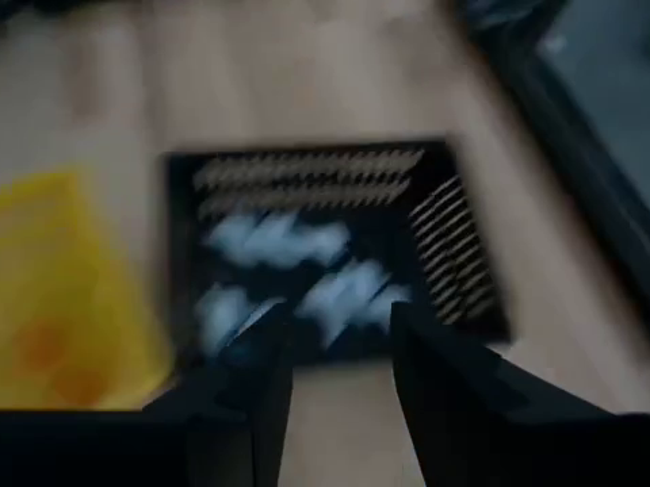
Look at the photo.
Query: Estimate depth: the surface at x=549, y=183.
A. 0.30 metres B. 0.62 metres
Result: A. 0.30 metres
Query: In three-dimensional space, how far apart are the surface at x=549, y=183 and the surface at x=385, y=142?
A. 0.06 metres B. 0.14 metres
Result: B. 0.14 metres
Query: Would you say the surface at x=80, y=342 or the surface at x=389, y=203 is farther from the camera?
A. the surface at x=80, y=342 B. the surface at x=389, y=203
Result: B. the surface at x=389, y=203
Query: How much distance lies between the surface at x=80, y=342 and the surface at x=389, y=203, point to point?
A. 0.36 metres B. 0.19 metres C. 0.70 metres D. 1.35 metres
Result: B. 0.19 metres
Query: Is the surface at x=641, y=248 located more distant from the camera compared to the surface at x=385, y=142?
A. Yes B. No
Result: A. Yes
Query: Tell me the distance from the camera to the surface at x=252, y=261.
A. 0.14 metres B. 0.08 metres C. 0.24 metres D. 0.05 metres
Result: C. 0.24 metres
Query: I need the actual distance from the surface at x=252, y=261 to the surface at x=641, y=248, not the on-screen one.
A. 0.06 metres B. 0.43 metres C. 0.23 metres D. 0.12 metres
Result: C. 0.23 metres
Query: What's the camera's distance to the surface at x=473, y=236?
A. 0.22 metres B. 0.82 metres C. 0.43 metres
Result: A. 0.22 metres
